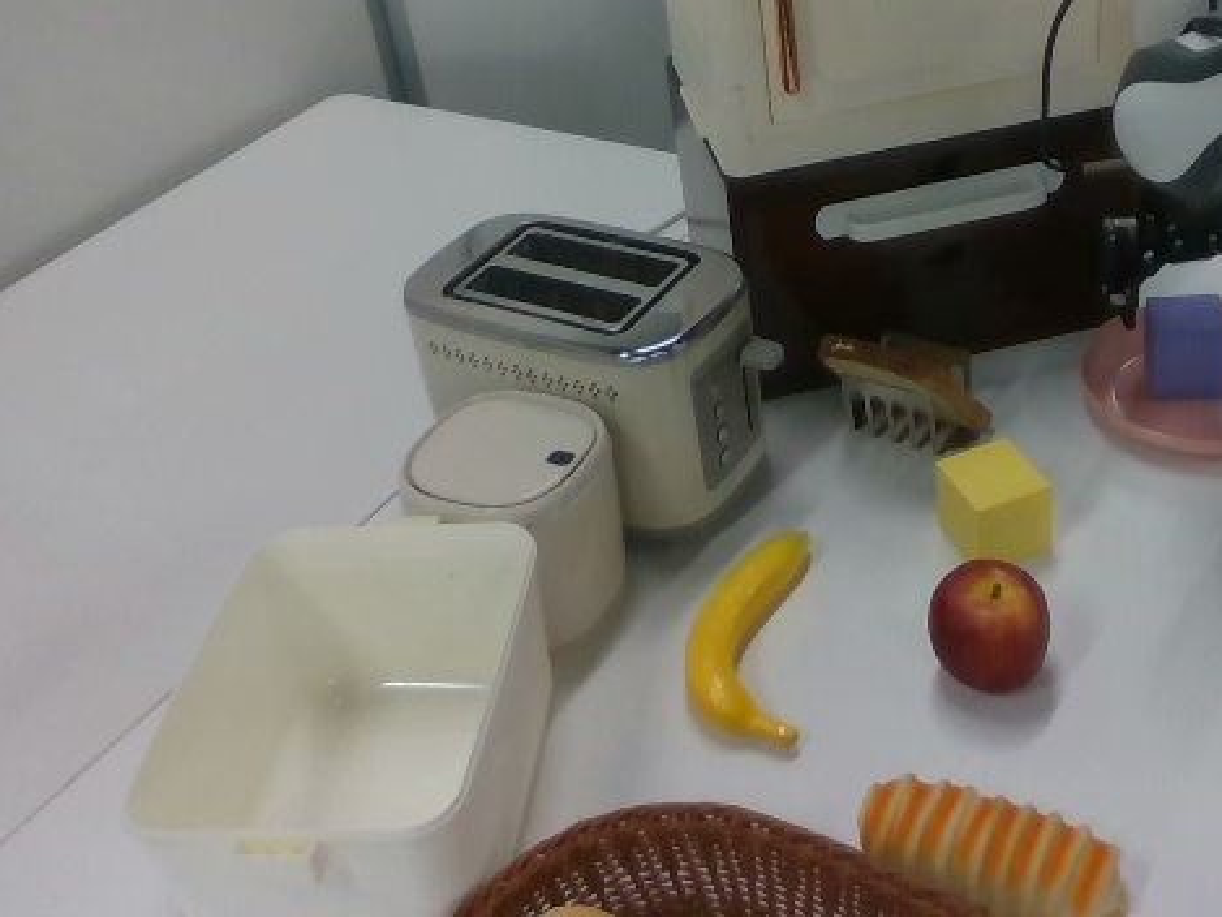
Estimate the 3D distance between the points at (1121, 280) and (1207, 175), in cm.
26.0
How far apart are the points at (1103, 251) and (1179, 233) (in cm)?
5.7
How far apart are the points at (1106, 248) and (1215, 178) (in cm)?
23.1
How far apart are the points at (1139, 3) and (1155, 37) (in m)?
0.026
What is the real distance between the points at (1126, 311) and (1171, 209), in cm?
11.7
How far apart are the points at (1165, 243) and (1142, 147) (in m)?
0.224
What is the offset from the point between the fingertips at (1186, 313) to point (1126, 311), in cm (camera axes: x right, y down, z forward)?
-5.1, -0.2, -1.4
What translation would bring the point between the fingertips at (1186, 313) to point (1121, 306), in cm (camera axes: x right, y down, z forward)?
-5.6, -0.6, -1.8
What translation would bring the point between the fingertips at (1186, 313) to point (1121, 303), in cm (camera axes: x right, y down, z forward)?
-5.6, -0.8, -2.0
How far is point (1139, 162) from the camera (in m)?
1.006
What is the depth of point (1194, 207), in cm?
115.4
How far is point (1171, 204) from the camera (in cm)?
116.0
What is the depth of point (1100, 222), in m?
1.209
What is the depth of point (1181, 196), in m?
1.151
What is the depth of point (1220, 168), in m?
0.967
